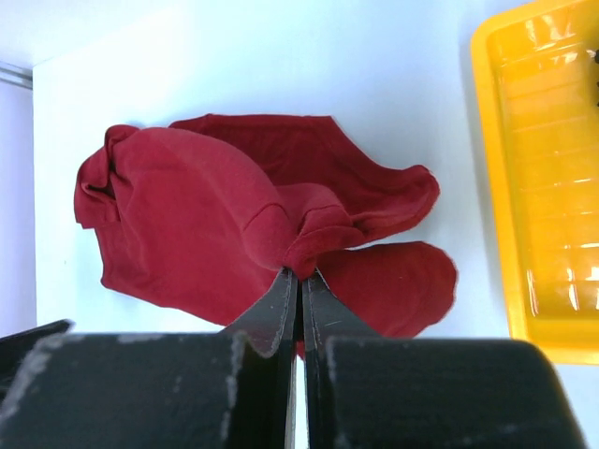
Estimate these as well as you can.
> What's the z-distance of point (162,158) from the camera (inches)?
roughly 18.2 in
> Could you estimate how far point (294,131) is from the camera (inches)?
roughly 15.9 in
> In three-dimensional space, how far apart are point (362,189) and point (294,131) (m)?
roughly 0.104 m
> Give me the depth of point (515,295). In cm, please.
roughly 27.1 cm
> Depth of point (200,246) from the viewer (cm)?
roughly 46.8 cm
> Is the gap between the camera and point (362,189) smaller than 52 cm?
yes
